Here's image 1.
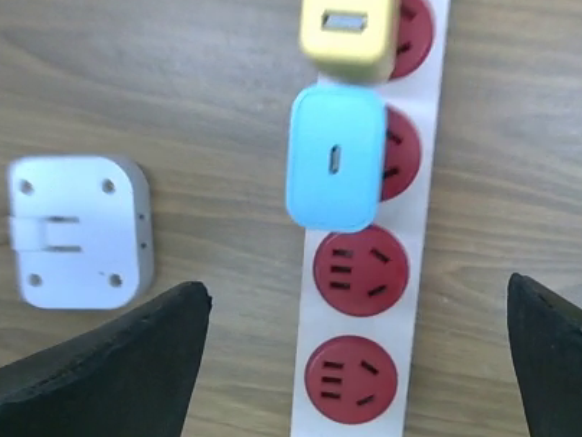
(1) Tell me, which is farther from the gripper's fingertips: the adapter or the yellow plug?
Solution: the adapter
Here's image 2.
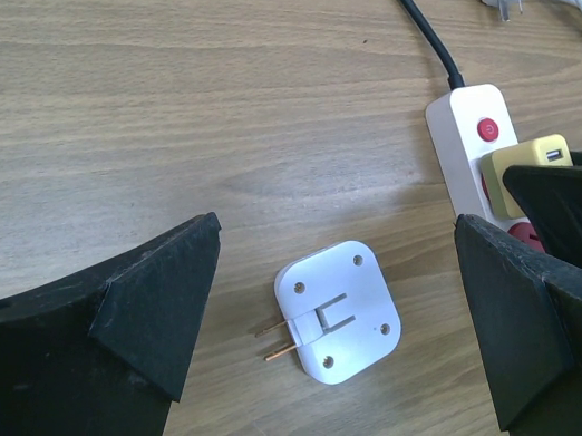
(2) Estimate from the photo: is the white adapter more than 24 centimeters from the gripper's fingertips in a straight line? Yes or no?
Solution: no
